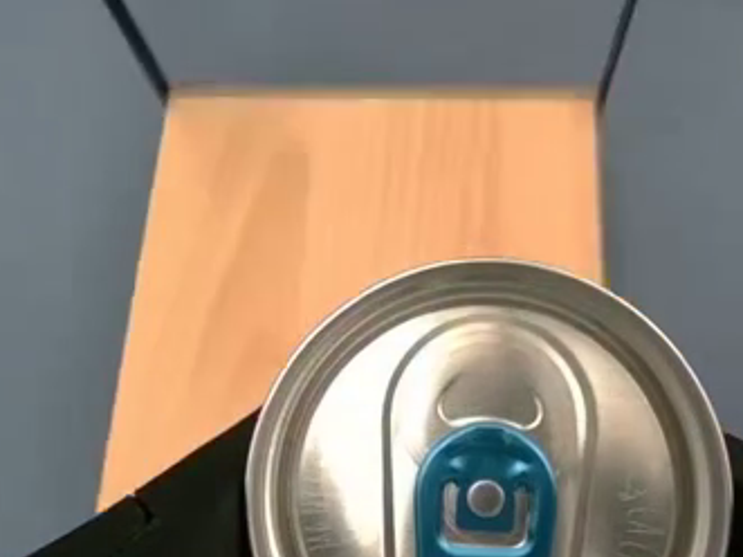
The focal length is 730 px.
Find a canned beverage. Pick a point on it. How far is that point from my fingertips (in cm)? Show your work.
Where the fingertips would meet: pixel (469, 437), depth: about 11.0 cm
Canned beverage: pixel (488, 475), depth: about 7.9 cm
Ahead = object depth - fingertip depth = 7.9 - 11.0 = -3.1 cm
Right of the fingertips: about -0.1 cm
Down from the fingertips: about -0.1 cm
Straight-line distance = sqrt(ahead^2 + right^2 + down^2) = sqrt((-3.1)^2 + (-0.1)^2 + (-0.1)^2) = 3.1 cm
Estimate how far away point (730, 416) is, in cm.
32.5
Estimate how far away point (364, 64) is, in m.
0.40
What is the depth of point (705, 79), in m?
0.39
